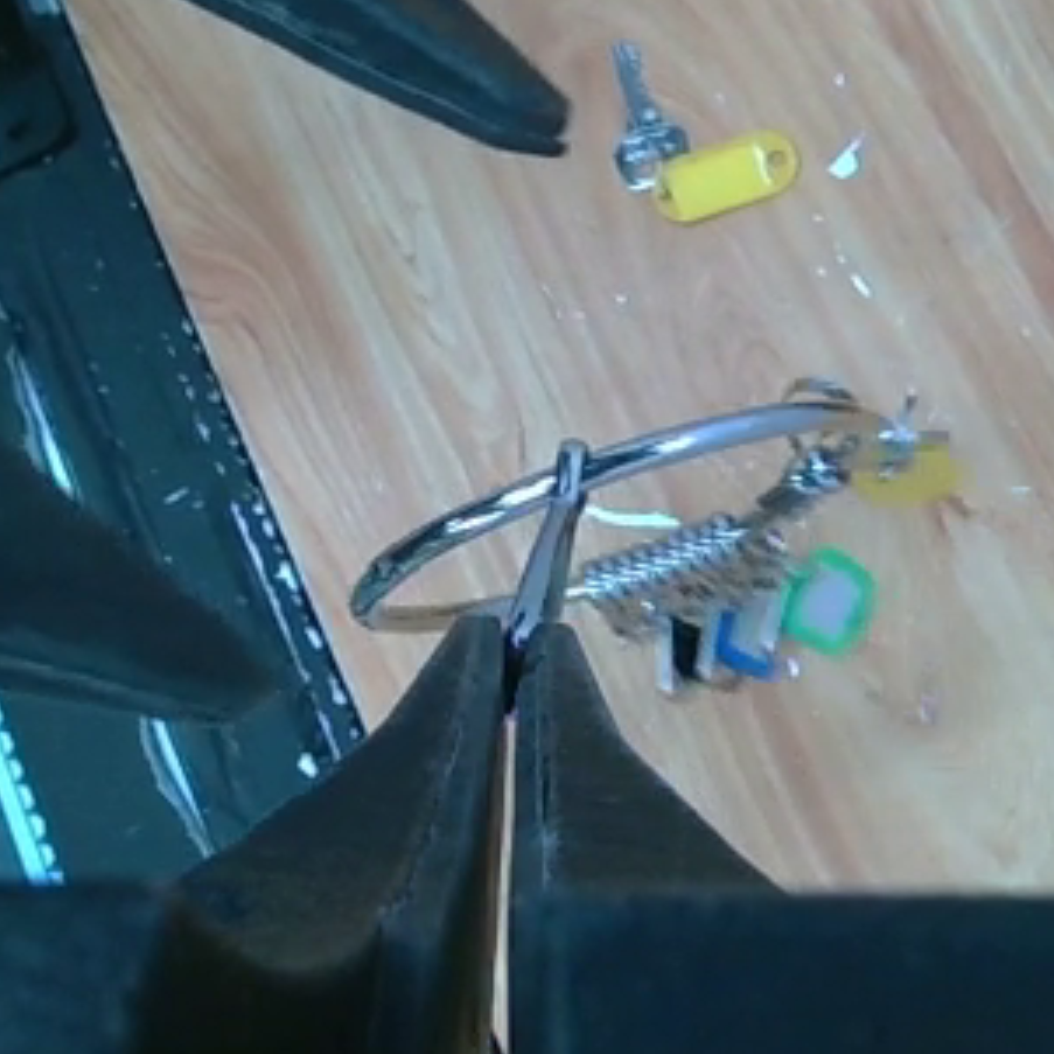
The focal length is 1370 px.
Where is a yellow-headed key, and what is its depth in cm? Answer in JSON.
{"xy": [737, 173], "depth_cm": 45.3}
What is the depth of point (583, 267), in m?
0.462
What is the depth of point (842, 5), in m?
0.457
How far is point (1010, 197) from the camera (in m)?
0.439
